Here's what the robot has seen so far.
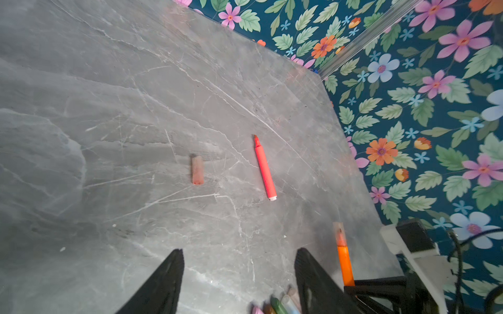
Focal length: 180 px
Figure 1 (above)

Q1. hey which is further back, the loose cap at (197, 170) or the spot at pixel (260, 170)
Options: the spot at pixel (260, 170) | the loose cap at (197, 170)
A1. the spot at pixel (260, 170)

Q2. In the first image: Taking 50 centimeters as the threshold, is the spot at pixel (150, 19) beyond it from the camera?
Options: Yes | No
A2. No

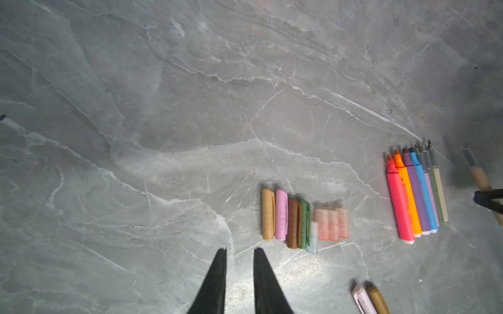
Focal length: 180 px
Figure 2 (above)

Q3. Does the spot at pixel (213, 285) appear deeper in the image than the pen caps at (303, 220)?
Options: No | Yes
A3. No

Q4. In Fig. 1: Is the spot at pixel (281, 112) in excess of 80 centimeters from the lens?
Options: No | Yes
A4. No

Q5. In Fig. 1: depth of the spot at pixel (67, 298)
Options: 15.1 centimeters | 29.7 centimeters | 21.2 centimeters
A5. 15.1 centimeters

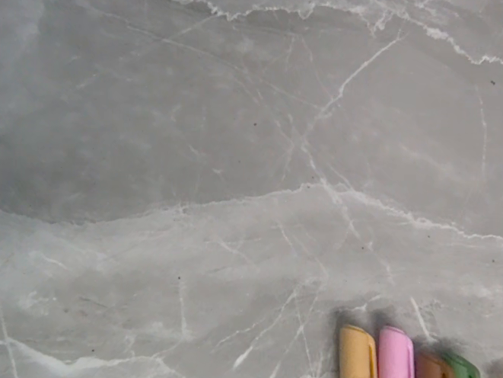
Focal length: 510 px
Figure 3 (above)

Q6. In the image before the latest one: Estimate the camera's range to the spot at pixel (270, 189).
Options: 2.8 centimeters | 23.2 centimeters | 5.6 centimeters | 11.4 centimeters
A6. 23.2 centimeters

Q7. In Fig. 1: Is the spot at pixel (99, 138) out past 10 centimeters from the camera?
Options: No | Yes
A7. Yes

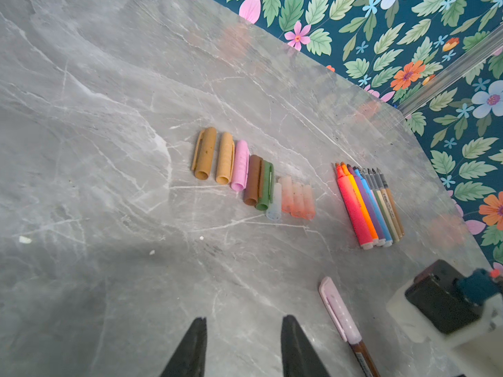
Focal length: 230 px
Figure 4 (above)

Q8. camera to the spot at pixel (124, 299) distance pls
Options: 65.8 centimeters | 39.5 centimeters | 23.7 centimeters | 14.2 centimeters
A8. 14.2 centimeters

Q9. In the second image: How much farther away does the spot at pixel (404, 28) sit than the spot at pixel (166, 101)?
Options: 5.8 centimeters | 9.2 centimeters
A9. 9.2 centimeters

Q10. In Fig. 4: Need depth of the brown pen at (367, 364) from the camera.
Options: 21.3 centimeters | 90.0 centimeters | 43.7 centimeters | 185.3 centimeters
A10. 21.3 centimeters

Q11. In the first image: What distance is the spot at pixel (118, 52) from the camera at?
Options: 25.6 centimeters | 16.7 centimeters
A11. 25.6 centimeters

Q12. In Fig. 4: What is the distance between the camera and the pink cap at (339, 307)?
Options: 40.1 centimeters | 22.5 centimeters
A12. 22.5 centimeters

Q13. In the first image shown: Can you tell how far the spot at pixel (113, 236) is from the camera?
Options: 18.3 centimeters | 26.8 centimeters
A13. 18.3 centimeters

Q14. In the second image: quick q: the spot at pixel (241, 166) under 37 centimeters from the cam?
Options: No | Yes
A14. Yes

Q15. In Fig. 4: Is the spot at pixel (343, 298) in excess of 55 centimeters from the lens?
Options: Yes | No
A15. No

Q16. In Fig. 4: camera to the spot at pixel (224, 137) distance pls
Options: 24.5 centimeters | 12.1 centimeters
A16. 24.5 centimeters

